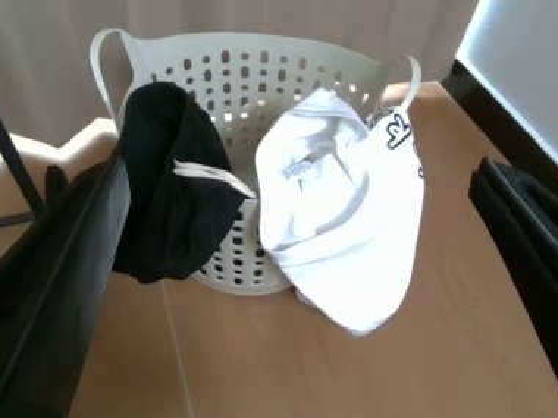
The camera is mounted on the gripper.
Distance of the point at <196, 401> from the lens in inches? The point at <196, 401> sits about 29.5 inches away.
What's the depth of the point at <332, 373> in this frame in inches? About 31.1 inches.
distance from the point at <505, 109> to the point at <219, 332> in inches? Somewhere around 32.8 inches.
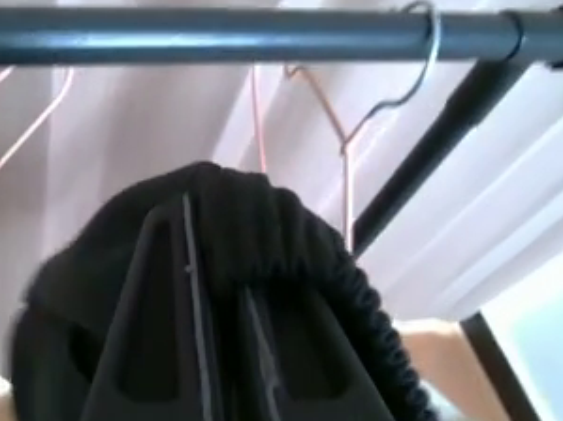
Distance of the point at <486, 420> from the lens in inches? The point at <486, 420> sits about 67.8 inches away.
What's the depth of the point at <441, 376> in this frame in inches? About 68.9 inches.
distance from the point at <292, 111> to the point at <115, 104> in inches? Somewhere around 9.8 inches.
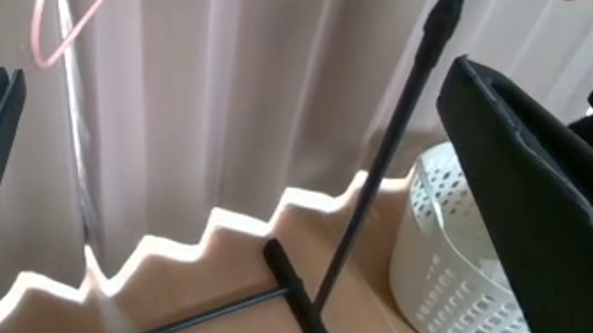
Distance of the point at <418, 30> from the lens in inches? The point at <418, 30> sits about 45.0 inches away.
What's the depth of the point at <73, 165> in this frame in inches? About 36.8 inches.
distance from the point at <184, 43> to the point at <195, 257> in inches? Somewhere around 25.3 inches.
